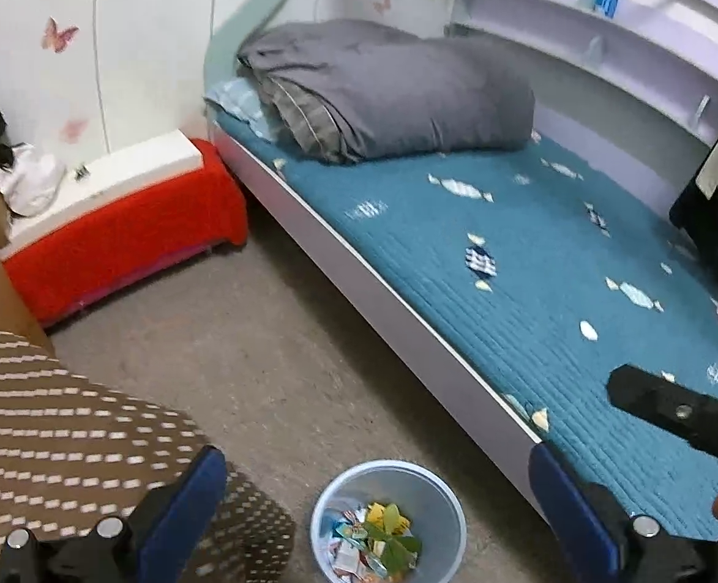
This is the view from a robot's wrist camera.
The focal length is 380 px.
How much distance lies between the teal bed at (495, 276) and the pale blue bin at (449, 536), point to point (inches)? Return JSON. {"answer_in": 18.9}
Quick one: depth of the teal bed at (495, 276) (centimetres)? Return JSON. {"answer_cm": 67.8}
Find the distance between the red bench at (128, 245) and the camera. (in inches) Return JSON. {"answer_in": 38.2}
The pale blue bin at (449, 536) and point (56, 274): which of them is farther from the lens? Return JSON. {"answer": "point (56, 274)"}
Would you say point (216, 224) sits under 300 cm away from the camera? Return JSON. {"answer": true}
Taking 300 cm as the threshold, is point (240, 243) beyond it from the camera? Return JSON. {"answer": false}
